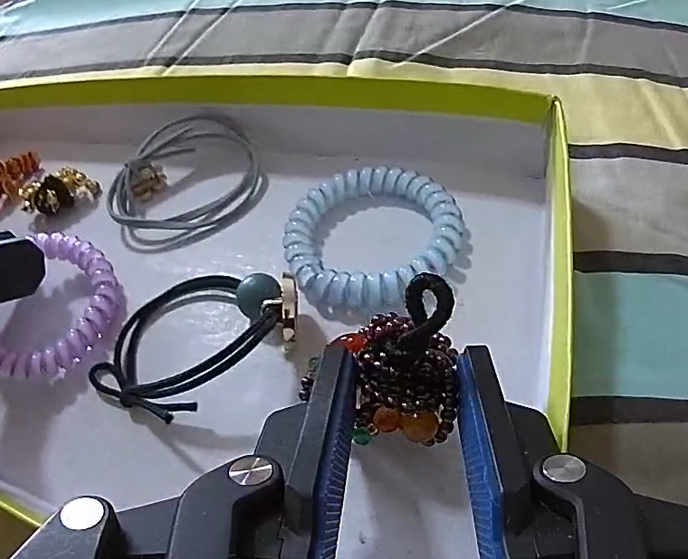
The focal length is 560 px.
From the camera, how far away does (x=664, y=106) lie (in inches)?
7.55

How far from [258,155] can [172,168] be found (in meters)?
0.036

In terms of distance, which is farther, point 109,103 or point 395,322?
point 109,103

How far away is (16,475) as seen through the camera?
0.141 m

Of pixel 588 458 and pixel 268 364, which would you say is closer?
pixel 588 458

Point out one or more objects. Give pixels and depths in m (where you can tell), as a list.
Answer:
- blue coil tie (374, 242)
- dark red beaded bracelet (406, 378)
- grey cord (188, 179)
- purple coil hair tie (80, 315)
- teal bead (255, 295): 0.152 m

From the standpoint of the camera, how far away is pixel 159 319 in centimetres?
16.6

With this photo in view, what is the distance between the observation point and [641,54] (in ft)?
0.699

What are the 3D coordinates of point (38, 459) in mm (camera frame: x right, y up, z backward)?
(-92, -55, -143)

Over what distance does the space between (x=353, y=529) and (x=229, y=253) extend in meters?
0.095

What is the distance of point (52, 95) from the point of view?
214 mm

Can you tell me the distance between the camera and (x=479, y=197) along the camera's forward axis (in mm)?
176

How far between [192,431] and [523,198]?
124 millimetres

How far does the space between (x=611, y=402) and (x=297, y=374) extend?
84 millimetres

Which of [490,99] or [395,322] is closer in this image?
[395,322]

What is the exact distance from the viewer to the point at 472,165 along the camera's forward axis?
17.8 cm

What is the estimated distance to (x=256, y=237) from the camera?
0.180 meters

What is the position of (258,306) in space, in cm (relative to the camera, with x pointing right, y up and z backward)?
(-2.3, -0.7, -15.2)
